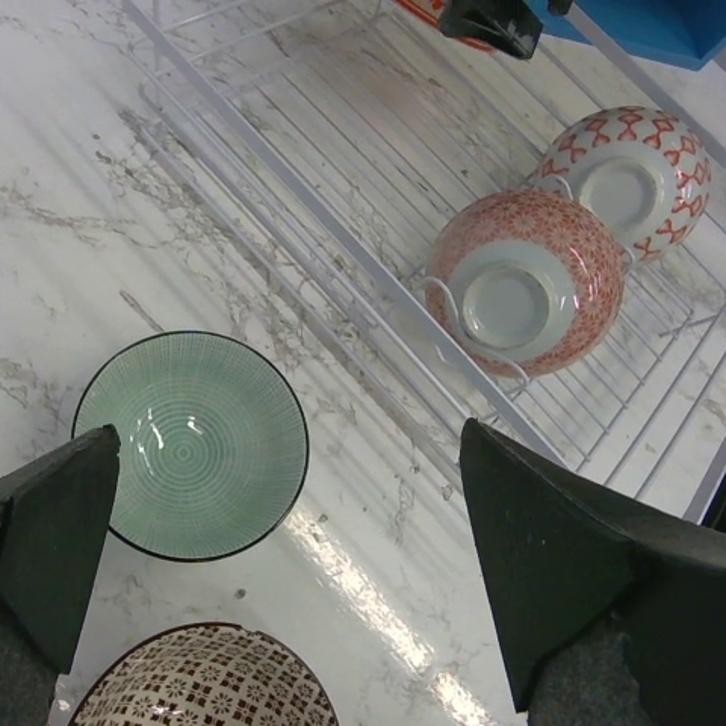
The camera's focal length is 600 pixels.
If you swept your gaze across the photo from one side edge to the other, which edge, right or left, should you start from to reach the orange-and-white patterned bowl located at x=525, y=268 as late as possible?

left

Should a rope on the orange-and-white patterned bowl located at x=525, y=268 be pulled rightwards to centre it in the frame?

no

